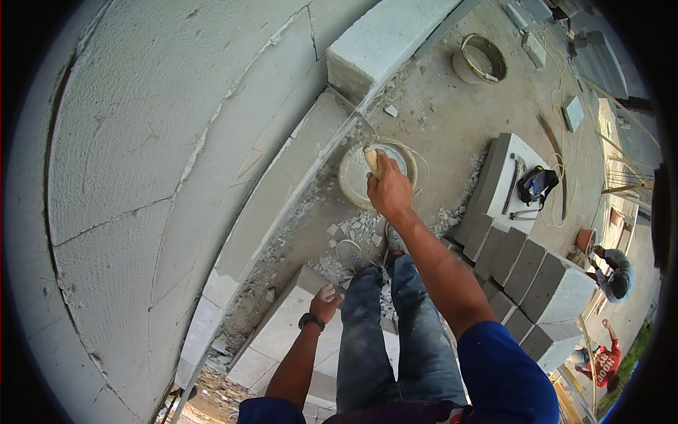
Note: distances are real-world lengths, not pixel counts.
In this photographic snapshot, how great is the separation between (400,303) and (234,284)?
0.571m

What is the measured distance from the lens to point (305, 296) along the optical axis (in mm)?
898

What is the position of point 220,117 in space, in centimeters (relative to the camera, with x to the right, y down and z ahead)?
(-15.0, -12.5, 22.5)

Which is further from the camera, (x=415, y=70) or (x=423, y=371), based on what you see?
(x=415, y=70)

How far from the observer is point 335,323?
1019mm

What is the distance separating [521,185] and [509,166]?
114 millimetres

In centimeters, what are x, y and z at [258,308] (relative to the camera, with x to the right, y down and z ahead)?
(-49.2, 56.1, 116.7)

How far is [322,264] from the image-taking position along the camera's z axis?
1056 mm

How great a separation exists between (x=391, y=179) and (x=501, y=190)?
0.731m

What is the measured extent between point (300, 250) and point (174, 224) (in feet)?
2.658

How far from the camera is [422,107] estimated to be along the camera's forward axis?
0.862 metres

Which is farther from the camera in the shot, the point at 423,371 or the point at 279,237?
the point at 279,237

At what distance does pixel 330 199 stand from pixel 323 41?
720mm

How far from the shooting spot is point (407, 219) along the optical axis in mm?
382

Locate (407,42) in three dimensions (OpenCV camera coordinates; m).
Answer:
(0.114, -0.291, 0.264)

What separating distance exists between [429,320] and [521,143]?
0.892 m

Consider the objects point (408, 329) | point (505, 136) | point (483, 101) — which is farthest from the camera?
point (483, 101)

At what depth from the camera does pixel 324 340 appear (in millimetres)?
1032

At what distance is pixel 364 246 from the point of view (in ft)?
3.408

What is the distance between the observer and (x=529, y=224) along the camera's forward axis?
2.661 ft

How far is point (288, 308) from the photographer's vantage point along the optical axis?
914 mm

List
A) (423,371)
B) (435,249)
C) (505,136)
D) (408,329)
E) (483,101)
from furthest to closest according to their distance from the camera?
(483,101) > (505,136) > (408,329) > (423,371) > (435,249)

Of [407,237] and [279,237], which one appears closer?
[407,237]
